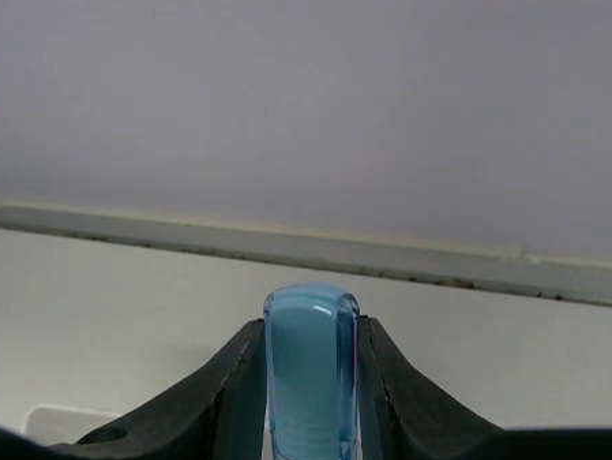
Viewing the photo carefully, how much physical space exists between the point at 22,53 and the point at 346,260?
268 mm

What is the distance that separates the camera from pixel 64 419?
0.222 m

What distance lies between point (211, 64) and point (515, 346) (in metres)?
0.247

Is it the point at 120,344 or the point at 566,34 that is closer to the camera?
the point at 566,34

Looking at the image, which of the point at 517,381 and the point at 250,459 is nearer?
the point at 250,459

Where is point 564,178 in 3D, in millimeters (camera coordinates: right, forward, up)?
(147, 301, 30)

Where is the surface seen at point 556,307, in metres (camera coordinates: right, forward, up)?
(0.153, 0.318, -0.047)

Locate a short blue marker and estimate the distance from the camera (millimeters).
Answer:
[310,451], 140 millimeters

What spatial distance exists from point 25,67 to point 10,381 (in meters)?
0.233

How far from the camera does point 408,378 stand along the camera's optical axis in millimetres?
98

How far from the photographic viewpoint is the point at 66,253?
19.43 inches

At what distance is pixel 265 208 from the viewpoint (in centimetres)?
43.0

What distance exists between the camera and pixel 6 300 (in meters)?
0.475

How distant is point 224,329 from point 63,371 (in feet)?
0.425

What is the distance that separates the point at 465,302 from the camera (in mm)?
340

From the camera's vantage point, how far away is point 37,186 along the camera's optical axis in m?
0.539

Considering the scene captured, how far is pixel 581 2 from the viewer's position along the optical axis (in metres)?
0.226

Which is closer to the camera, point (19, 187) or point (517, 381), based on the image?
point (517, 381)
